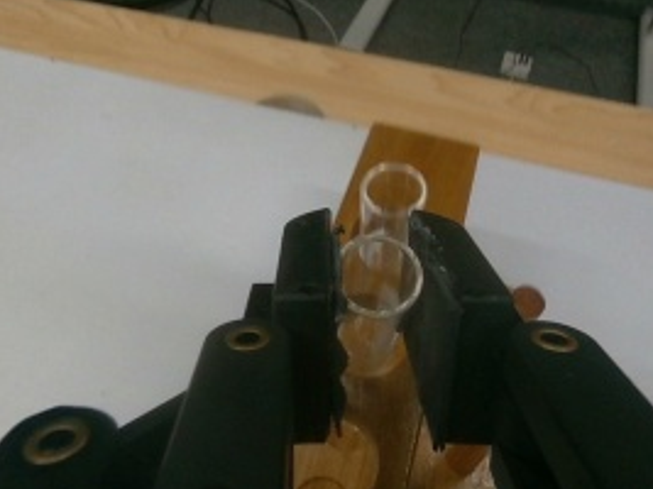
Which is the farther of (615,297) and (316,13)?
(316,13)

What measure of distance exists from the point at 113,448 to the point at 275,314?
0.028 m

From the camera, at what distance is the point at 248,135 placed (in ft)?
0.957

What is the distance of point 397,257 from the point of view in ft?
0.315

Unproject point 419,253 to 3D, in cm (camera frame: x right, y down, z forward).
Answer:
(1.6, 0.1, 9.3)

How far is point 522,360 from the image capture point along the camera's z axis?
6.8 cm

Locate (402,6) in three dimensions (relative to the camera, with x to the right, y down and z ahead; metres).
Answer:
(0.220, -0.695, 1.528)

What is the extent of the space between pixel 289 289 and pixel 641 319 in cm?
20.7

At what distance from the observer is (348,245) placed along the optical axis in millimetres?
100

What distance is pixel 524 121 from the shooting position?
33.2cm

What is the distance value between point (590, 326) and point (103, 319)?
0.675ft

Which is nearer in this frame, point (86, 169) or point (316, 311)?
point (316, 311)

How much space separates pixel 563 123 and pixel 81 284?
29.0cm

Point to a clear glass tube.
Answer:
(380, 287)

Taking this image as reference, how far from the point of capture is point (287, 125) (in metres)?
0.298

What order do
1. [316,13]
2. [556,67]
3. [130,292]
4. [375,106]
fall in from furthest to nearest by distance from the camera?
[316,13] > [556,67] > [375,106] > [130,292]

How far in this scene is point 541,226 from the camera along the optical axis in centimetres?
25.8

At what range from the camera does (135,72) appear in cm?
35.7
